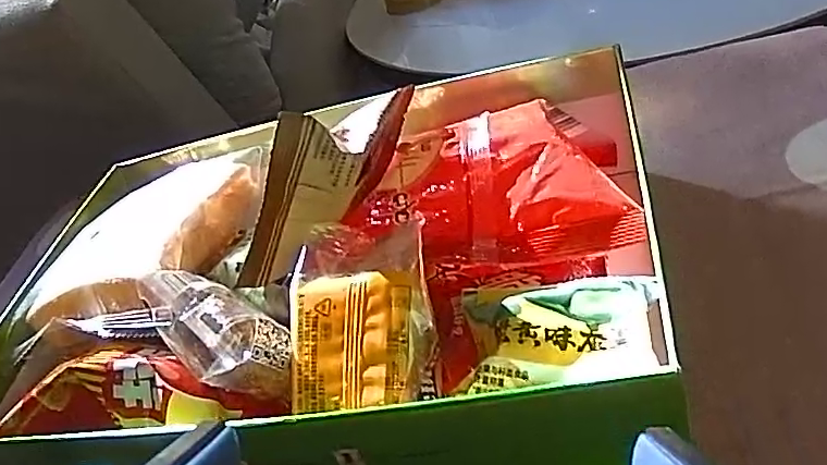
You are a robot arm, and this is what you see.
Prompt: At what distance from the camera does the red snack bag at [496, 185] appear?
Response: ~29.0 centimeters

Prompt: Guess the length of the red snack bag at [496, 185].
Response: ~9.1 centimeters

